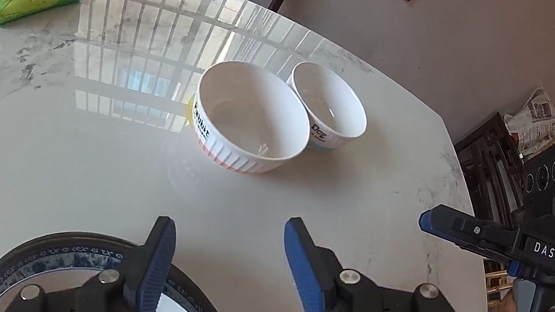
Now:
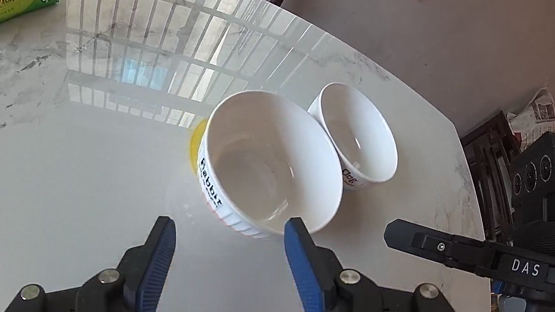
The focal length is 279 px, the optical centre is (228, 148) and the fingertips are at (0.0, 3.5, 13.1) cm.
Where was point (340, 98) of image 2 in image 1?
[314, 75]
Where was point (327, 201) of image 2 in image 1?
[295, 142]
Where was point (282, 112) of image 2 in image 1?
[259, 78]
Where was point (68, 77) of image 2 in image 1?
[91, 55]
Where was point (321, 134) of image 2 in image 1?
[292, 94]
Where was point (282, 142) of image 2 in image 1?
[260, 101]
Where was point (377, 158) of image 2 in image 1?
[346, 119]
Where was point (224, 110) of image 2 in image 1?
[212, 75]
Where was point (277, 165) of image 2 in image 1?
[257, 119]
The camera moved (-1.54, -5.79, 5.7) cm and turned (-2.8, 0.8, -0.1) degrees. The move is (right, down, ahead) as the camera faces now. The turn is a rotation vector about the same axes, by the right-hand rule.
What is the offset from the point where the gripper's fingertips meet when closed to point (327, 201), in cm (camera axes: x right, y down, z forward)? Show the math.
Match in image 1: (295, 142)
Lens distortion: small
Without the rotation = (295, 142) rotated by (2.8, -0.8, 0.1) degrees = (291, 128)
Disparity in y = 128 - 201 = -73 px
Pixels from centre = 128 - 148 = -20 px
Depth = (focal length * move down - pixels from centre * move ahead) / disparity = (279 * (-5.79) - (-20) * 5.7) / (-73) = (-1615.41 - (-114)) / (-73) = -1501.41 / (-73) = 20.6 cm
Right of the camera ≈ 7.8 cm
Down from the camera ≈ 4.2 cm
Offset = (right, down, depth) - fingertips = (7.8, 4.2, 20.6) - (0.0, 3.5, 13.1) = (7.8, 0.7, 7.5) cm
Between the fingers? no
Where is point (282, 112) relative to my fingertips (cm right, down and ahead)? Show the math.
Match in image 1: (259, 78)
Lens distortion: small
Without the rotation = (259, 78) rotated by (2.8, -0.8, 0.1) degrees = (256, 63)
Disparity in y = 63 - 112 = -49 px
Pixels from centre = 63 - 148 = -85 px
Depth = (focal length * move down - pixels from centre * move ahead) / disparity = (279 * (-5.79) - (-85) * 5.7) / (-49) = (-1615.41 - (-484.5)) / (-49) = -1130.91 / (-49) = 23.1 cm
Right of the camera = (x - centre x) * depth / focal length = (282 - 228) * 23.1 / 279 = 4.5 cm
Down from the camera = (y - centre y) * depth / focal length = (112 - 148) * 23.1 / 279 = -3.0 cm
Offset = (right, down, depth) - fingertips = (4.5, -3.0, 23.1) - (0.0, 3.5, 13.1) = (4.5, -6.5, 10.0) cm
Between the fingers? no
